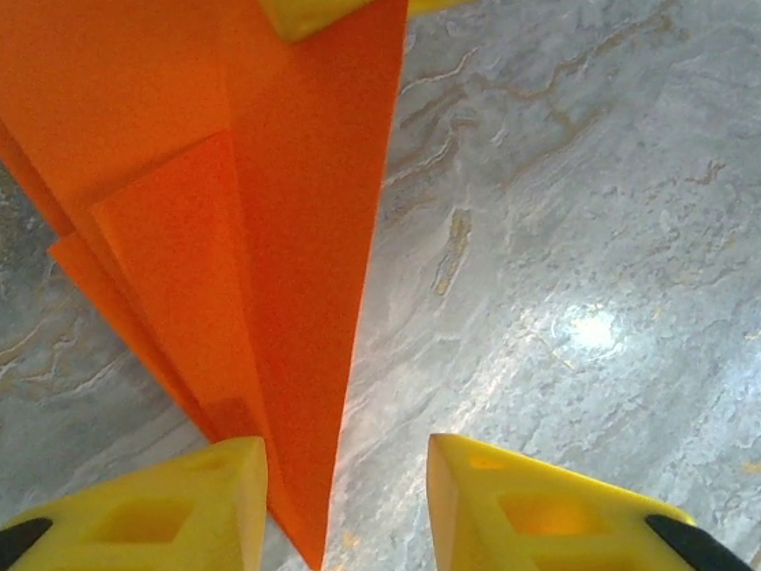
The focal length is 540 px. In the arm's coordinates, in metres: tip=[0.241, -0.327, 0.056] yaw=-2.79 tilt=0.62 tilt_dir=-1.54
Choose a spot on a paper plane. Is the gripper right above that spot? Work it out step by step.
Paper plane: at (263, 182)
Spot straight below the gripper: (315, 435)
Offset right in the image ≈ -0.014 m
Offset up in the image ≈ 0.056 m
Image right, in the arm's axes = (cos(yaw), sin(yaw)) = (cos(-2.79), sin(-2.79)) = (-0.939, -0.344)
Image up, in the arm's axes = (-sin(yaw), cos(yaw)) = (0.344, -0.939)
Move = offset right · image right + offset up · image up = -0.014 · (-0.939, -0.344) + 0.056 · (0.344, -0.939) = (0.032, -0.048) m
Target = tip + move = (0.241, -0.327) + (0.032, -0.048) = (0.273, -0.375) m
Length of the move = √(0.032² + (-0.048)²) = 0.058 m
Lined up (within 0.02 m)? 0.058 ≥ 0.02, so no
